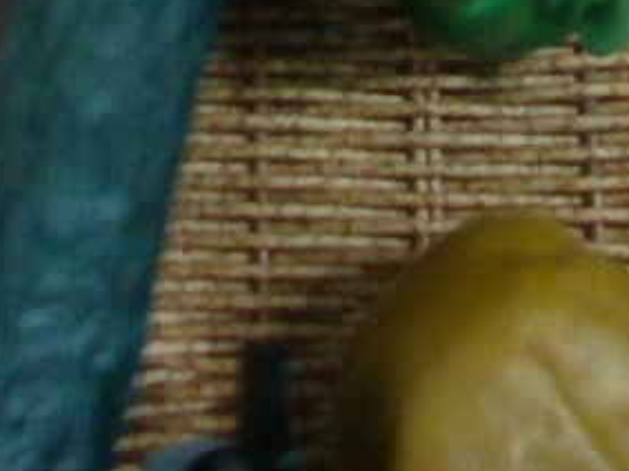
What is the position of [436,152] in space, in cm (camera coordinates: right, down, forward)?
(2.1, -1.4, 23.2)

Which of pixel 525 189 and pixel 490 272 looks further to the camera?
pixel 525 189

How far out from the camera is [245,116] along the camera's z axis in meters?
0.23

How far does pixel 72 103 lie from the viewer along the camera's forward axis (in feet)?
0.54

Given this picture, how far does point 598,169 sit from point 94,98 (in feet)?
0.34

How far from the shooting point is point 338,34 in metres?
0.23

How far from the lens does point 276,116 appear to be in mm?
231

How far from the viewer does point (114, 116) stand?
6.52 inches

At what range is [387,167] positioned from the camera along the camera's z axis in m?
0.23

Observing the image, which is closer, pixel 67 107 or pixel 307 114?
pixel 67 107

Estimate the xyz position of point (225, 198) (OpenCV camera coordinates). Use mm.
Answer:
(-15, -6, 230)

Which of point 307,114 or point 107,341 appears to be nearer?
point 107,341

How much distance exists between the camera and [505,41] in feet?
0.70

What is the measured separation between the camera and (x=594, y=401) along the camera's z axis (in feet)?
0.52

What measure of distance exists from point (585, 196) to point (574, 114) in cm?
1.4

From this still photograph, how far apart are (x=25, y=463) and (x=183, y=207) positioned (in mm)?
84

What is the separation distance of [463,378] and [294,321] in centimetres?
7.4

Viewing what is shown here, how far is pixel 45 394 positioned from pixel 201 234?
77mm

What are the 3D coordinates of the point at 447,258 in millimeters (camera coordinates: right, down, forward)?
(17, 3, 177)

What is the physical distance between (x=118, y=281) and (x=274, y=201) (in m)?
0.07

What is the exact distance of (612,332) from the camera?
0.16 metres
